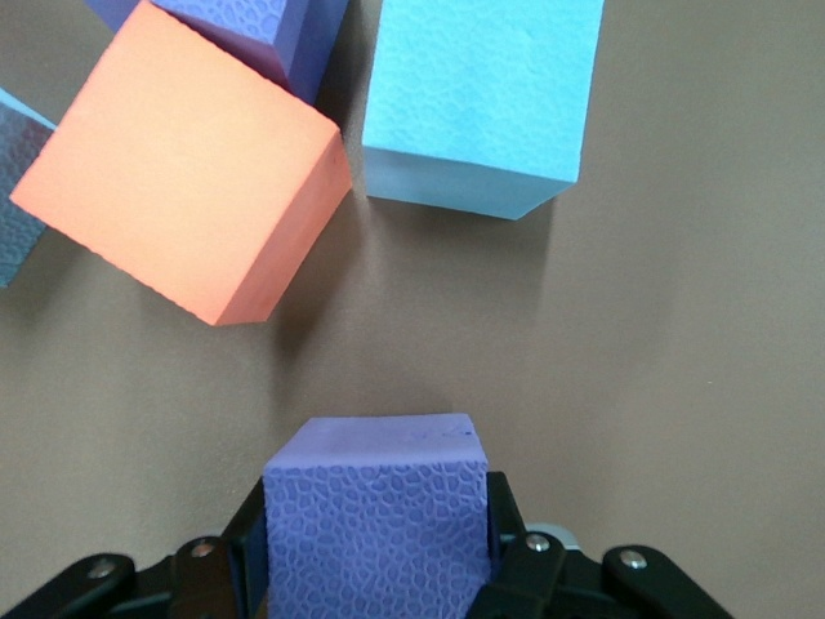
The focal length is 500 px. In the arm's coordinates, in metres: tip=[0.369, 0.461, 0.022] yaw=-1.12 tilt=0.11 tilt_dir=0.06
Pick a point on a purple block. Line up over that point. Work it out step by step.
Purple block: at (373, 446)
Where the gripper would land: (382, 493)
Error right in the picture ~ -0.002 m
Error up in the picture ~ 0.022 m
Picture right, in the arm's axes = (cos(yaw), sin(yaw)) = (cos(-1.12), sin(-1.12)) = (0.436, -0.900)
Picture up, in the arm's axes = (-sin(yaw), cos(yaw)) = (0.900, 0.436)
Move = error right * picture right + error up * picture up = -0.002 * (0.436, -0.900) + 0.022 * (0.900, 0.436) = (0.019, 0.011) m
Goal = tip + move = (0.369, 0.461) + (0.019, 0.011) = (0.388, 0.472) m
Length of the move = sqrt(0.019**2 + 0.011**2) = 0.022 m
Lined up before moving (within 0.02 m)? 0.022 >= 0.02, so no
